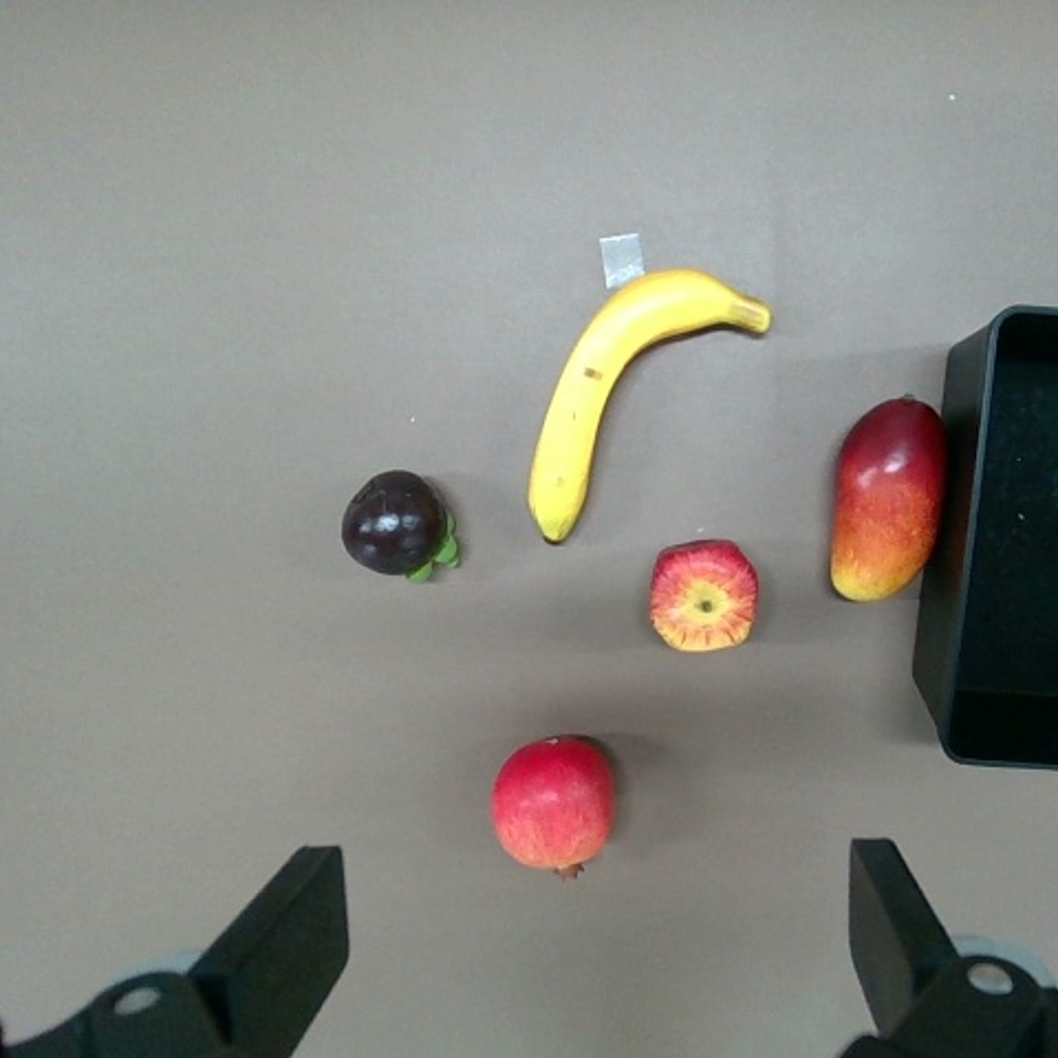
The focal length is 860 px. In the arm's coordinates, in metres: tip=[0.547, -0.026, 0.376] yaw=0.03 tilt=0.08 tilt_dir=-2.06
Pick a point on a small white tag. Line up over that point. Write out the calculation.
Small white tag: at (622, 261)
Where the gripper would land: (663, 552)
Offset right in the picture ≈ -0.023 m
Offset up in the picture ≈ 0.173 m
Picture right, in the arm's axes = (cos(yaw), sin(yaw)) = (cos(0.03), sin(0.03)) = (1.000, 0.030)
Picture up, in the arm's axes = (-sin(yaw), cos(yaw)) = (-0.030, 1.000)
Move = offset right × picture right + offset up × picture up = -0.023 × (1.000, 0.030) + 0.173 × (-0.030, 1.000) = (-0.028, 0.172) m
Goal = tip + move = (0.547, -0.026) + (-0.028, 0.172) = (0.519, 0.146) m
Distance to move = √((-0.028)² + 0.172²) = 0.174 m
Lined up before moving (within 0.02 m)? 0.174 ≥ 0.02, so no
